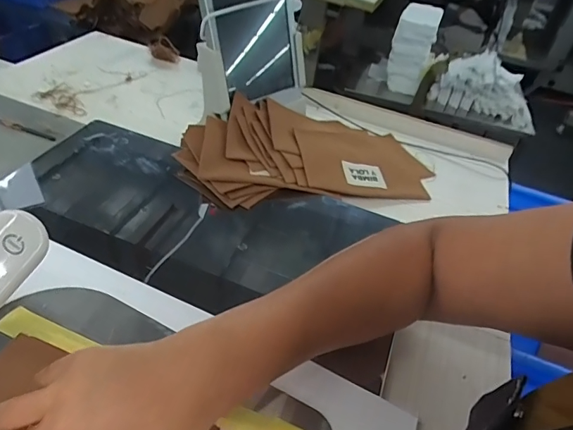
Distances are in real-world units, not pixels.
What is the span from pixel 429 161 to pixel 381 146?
0.075 m

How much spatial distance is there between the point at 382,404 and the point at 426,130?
47.8 cm

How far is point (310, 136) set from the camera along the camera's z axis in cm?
59.1

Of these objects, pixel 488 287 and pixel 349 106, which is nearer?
pixel 488 287

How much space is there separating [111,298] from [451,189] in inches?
19.25

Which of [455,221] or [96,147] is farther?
[96,147]

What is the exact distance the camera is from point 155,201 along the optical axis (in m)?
0.538

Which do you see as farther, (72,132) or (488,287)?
(72,132)

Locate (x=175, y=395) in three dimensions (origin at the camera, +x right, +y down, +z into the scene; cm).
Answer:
(-6.5, 10.5, 25.0)

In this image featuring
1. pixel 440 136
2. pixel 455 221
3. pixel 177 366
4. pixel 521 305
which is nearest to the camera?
pixel 177 366

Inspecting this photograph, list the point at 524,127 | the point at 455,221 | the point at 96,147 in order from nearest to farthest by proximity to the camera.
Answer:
the point at 455,221 → the point at 96,147 → the point at 524,127

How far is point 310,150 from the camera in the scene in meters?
0.562

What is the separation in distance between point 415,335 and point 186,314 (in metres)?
0.222

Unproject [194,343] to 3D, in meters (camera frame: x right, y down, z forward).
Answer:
(-0.056, 0.078, 0.262)

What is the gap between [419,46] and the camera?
5.100ft

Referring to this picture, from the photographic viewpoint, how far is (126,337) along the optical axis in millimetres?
364

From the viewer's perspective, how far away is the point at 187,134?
0.555 m

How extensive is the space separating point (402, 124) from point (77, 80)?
53.4 cm

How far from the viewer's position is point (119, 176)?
0.525m

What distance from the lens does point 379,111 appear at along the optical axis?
0.722m

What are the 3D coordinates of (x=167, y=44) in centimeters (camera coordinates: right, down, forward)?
(-22.1, -31.5, 79.7)

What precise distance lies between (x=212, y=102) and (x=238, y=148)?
8.5 centimetres

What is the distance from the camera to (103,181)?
525mm
